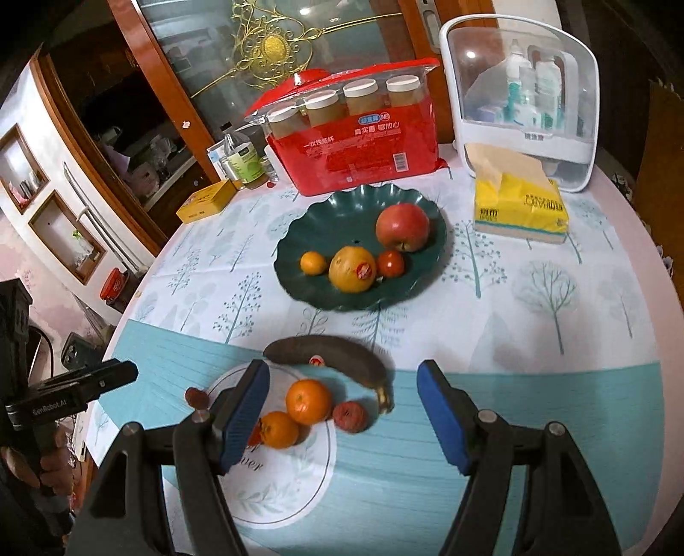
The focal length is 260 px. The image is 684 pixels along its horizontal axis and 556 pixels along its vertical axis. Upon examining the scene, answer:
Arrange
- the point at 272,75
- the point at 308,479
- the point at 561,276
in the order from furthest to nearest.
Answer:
the point at 272,75
the point at 561,276
the point at 308,479

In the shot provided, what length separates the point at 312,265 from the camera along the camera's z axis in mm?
337

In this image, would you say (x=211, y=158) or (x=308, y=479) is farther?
(x=211, y=158)

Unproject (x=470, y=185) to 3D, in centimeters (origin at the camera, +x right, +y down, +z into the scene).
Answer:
(21.7, -18.5, 38.0)

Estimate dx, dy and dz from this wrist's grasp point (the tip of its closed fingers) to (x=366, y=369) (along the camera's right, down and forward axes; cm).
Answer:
(2.1, 3.4, 10.8)

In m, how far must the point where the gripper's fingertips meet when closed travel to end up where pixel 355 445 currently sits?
0.14

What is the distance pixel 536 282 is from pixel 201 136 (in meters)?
0.88

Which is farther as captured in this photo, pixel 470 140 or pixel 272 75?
pixel 272 75

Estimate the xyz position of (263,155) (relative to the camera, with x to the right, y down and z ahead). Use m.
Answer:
(-0.210, -0.370, 0.604)

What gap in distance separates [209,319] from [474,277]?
0.39m

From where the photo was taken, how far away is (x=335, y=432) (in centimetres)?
23.1

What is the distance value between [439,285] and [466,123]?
10.00 inches

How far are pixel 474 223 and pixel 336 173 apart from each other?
0.852 feet

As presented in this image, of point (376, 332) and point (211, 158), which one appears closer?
point (376, 332)

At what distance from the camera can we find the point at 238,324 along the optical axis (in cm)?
35.4

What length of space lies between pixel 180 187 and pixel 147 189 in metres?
0.24

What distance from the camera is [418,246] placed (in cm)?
29.8

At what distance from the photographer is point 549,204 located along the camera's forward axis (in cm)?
23.8

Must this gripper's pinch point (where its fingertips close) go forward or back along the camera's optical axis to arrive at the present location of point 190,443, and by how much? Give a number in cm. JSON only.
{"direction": "back", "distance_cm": 7.1}

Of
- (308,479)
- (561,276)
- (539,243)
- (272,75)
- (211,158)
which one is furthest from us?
(211,158)

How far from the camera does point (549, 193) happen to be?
244 millimetres

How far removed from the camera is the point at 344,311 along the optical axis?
312mm

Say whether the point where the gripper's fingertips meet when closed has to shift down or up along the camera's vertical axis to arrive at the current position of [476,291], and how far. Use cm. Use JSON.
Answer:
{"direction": "up", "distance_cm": 4.0}

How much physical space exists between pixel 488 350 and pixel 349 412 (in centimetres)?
14.9

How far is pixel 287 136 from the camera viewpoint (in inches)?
14.61

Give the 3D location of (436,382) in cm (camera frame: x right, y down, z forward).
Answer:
(3.7, 3.5, 9.5)

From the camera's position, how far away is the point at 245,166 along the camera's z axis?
571mm
